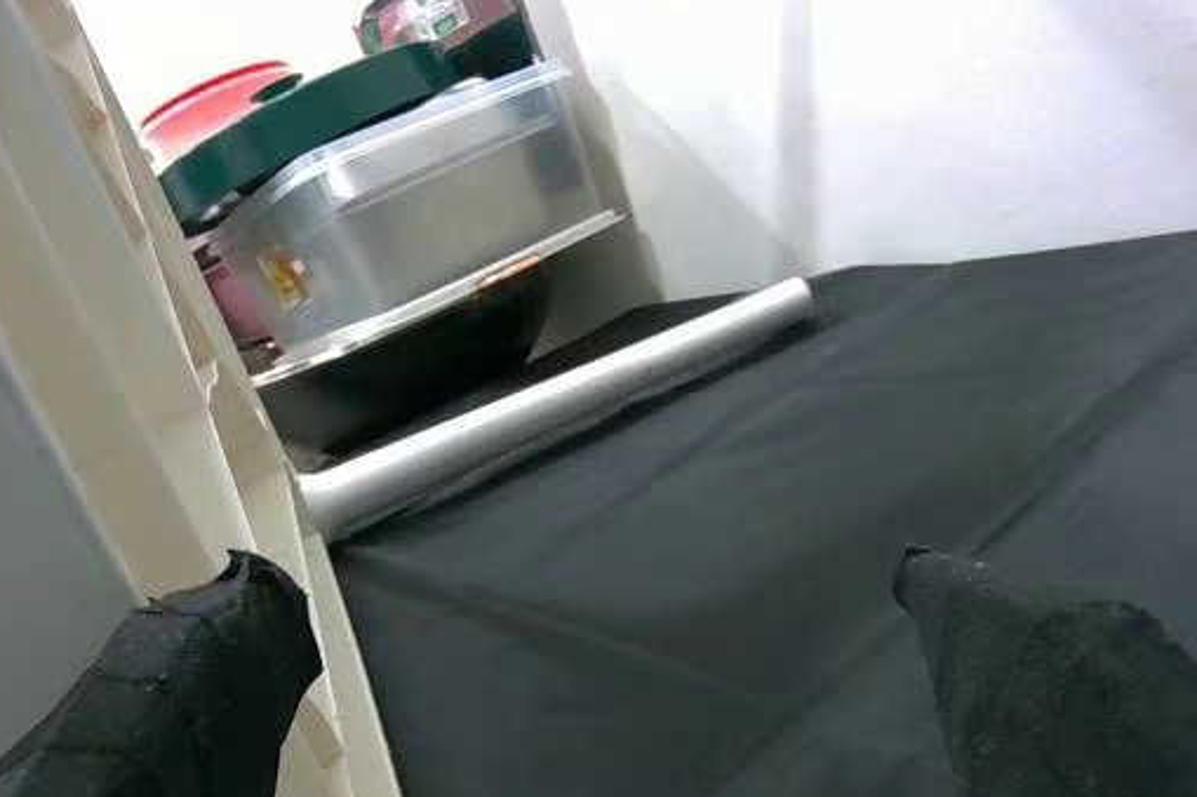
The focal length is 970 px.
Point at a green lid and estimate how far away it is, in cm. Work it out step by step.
Pixel: (295, 118)
Edges: (286, 87), (317, 147)
Apparent size = sqrt((317 - 286)**2 + (147 - 87)**2) = 68 px
True size ~ 5.2 cm
Depth = focal length * true size / apparent size = 970 * 5.2 / 68 = 74.2 cm
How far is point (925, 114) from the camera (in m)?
0.630
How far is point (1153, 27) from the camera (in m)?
0.498
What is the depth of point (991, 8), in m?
0.562
